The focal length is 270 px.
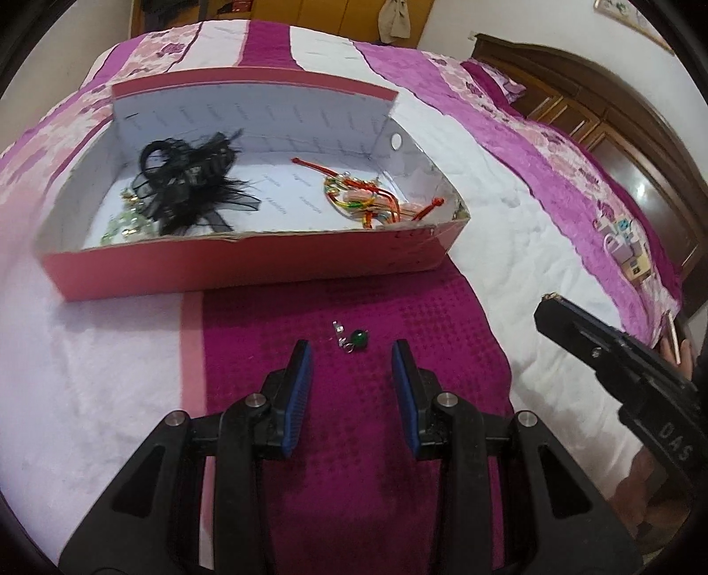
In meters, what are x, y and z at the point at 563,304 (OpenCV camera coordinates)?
(0.097, 0.010, 0.095)

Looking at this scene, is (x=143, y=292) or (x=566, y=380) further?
(x=566, y=380)

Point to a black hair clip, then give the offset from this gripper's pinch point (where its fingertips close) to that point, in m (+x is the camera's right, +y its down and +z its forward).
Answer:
[190,176], offset (-0.101, -0.102, 0.011)

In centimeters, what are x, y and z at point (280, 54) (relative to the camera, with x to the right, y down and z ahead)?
(-23.1, -76.8, 65.6)

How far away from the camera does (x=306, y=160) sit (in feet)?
0.793

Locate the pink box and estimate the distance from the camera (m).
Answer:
[247,265], 0.127 m

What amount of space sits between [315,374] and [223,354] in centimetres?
4.7

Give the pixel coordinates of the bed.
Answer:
(109,376)

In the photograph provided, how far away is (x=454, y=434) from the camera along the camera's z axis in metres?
0.061

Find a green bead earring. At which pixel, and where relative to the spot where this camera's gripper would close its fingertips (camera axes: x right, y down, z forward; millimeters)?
(354, 340), offset (3, -4, 9)

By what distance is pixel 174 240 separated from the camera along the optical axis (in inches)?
3.82

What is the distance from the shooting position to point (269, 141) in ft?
0.758

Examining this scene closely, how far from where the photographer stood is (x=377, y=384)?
13.1 centimetres

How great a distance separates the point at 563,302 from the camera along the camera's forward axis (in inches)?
3.83

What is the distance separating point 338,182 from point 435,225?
0.352ft

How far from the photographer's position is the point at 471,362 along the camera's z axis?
5.97 inches

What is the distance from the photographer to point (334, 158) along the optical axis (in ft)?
0.843

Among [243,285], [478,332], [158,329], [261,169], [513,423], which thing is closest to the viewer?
[513,423]

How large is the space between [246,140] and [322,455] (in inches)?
10.19

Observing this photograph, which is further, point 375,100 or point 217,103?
point 375,100

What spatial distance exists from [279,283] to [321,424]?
0.264 ft
